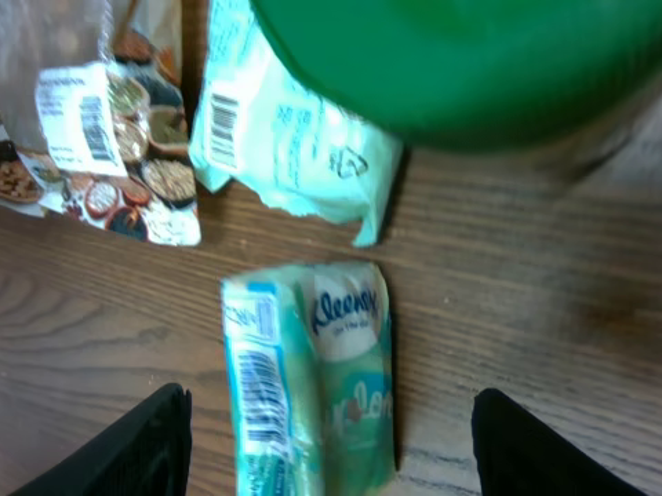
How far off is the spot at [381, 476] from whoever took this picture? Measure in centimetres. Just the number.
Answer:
14.2
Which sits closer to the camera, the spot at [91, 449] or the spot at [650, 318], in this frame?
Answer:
spot at [91, 449]
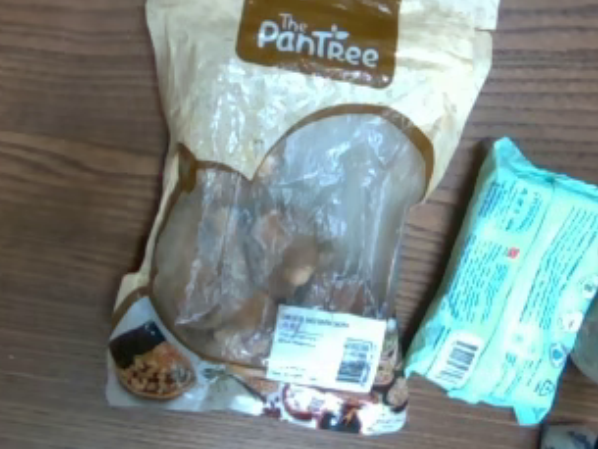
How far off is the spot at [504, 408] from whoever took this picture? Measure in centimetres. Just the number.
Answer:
34.2
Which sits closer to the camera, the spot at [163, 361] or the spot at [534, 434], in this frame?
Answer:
spot at [163, 361]
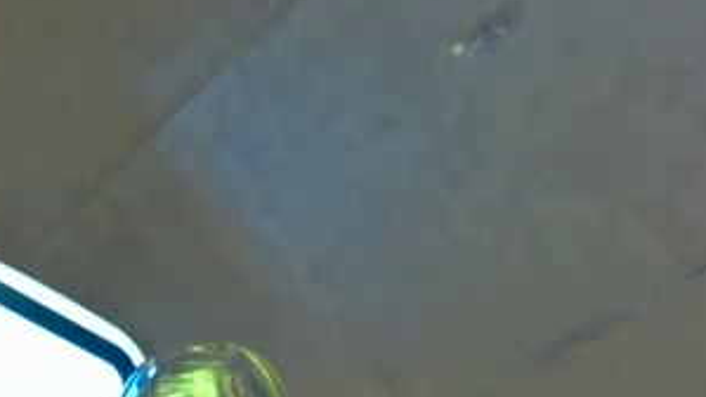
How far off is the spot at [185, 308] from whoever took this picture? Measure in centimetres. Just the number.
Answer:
29.0
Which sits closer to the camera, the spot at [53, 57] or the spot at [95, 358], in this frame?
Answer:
spot at [95, 358]
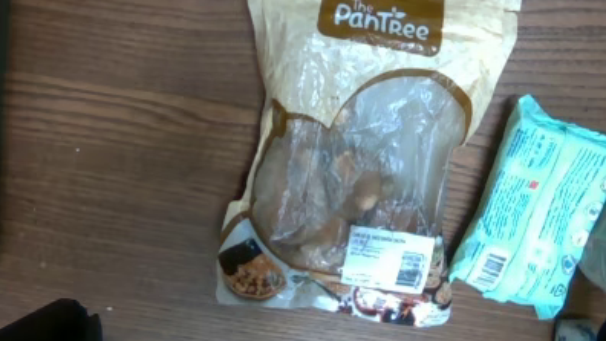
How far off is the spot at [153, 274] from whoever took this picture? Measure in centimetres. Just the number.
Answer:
32.9
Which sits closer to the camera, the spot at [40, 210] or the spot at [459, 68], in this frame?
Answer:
spot at [459, 68]
